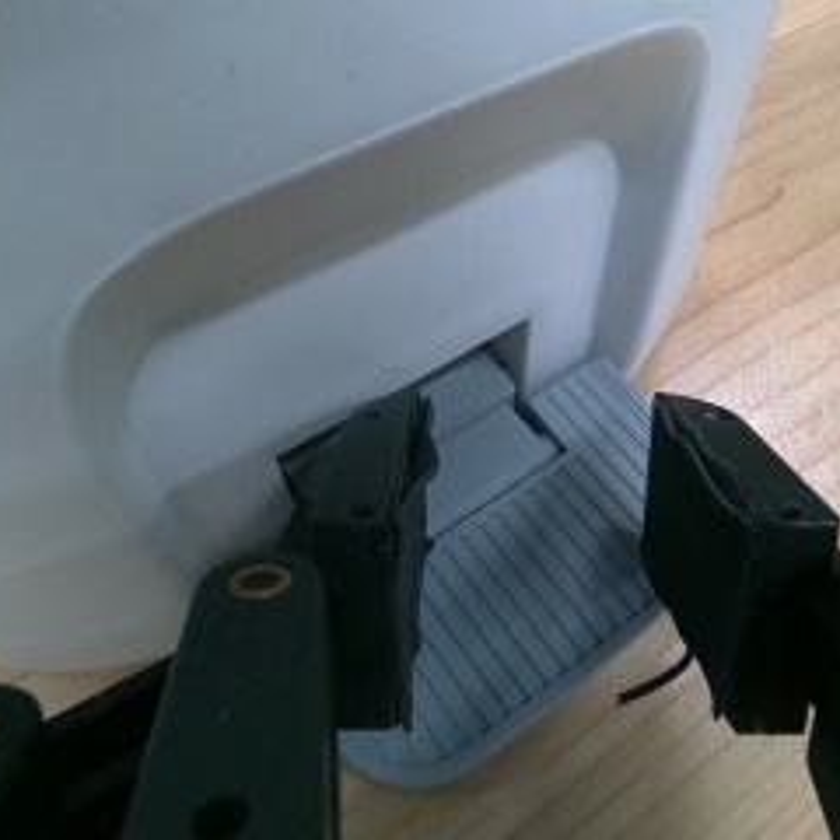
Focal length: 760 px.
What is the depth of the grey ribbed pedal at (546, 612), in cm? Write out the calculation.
Actual span: about 2.6 cm
Opposite edges: (440, 537), (608, 656)
Apparent span = sqrt((608 - 440)^2 + (656 - 537)^2) = 206 px
Depth = focal length * actual span / apparent span = 760 * 2.6 / 206 = 9.6 cm
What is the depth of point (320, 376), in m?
0.089
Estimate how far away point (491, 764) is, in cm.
9.1
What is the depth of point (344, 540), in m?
0.070
